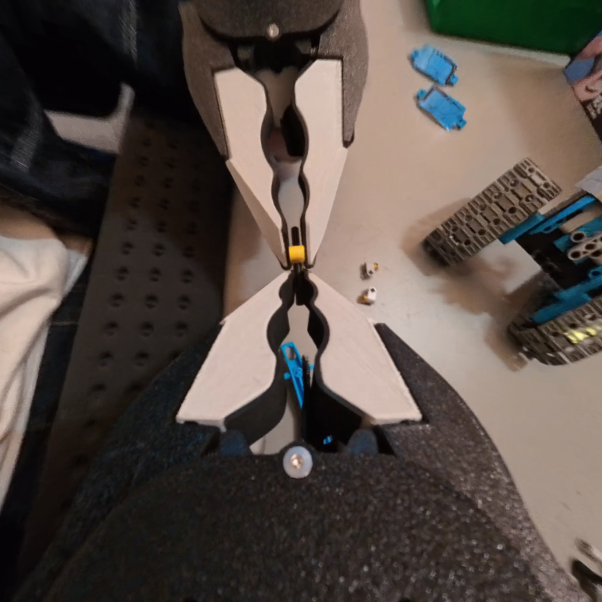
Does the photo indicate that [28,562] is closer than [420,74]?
Yes

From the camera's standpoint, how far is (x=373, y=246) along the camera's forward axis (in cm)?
25.5

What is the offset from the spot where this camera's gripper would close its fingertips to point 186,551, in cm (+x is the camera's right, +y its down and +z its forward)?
(-1.8, 5.5, -11.2)

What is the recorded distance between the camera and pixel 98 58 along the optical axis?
21.4 cm

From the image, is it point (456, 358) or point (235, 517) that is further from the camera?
point (456, 358)

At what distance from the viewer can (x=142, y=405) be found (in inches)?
2.64

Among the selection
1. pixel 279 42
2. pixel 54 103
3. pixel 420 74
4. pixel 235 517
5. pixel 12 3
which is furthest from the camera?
pixel 420 74

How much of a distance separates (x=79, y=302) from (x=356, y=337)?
278 mm

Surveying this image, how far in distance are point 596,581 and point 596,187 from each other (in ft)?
0.933

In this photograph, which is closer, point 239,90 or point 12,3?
point 239,90

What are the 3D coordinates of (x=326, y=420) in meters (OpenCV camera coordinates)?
(0.007, 0.035, 0.073)

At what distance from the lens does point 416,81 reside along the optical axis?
0.332 metres

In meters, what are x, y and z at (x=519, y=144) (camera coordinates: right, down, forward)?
(0.282, -0.203, 0.326)

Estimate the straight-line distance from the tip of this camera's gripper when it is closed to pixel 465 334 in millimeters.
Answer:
186

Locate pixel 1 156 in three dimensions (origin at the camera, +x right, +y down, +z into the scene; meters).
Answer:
(-0.230, -0.111, 0.194)

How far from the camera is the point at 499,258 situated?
271 mm

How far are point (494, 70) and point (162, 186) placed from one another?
0.481 m

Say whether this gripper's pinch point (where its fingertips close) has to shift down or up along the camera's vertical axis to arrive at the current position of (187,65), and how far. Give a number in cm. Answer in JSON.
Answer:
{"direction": "up", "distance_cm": 10.2}

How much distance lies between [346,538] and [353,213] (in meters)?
0.261

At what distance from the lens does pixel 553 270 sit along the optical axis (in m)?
0.197

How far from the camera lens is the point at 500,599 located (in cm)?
3.6

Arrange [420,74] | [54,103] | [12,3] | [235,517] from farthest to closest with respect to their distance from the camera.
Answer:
[420,74]
[54,103]
[12,3]
[235,517]

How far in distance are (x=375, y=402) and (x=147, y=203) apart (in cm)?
23.4

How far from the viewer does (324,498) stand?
0.152ft

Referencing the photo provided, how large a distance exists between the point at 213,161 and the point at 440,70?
32.9 centimetres

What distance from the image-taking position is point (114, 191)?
0.211 meters

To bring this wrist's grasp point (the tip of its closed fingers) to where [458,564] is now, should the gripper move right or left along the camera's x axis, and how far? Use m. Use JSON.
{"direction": "right", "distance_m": 0.025}
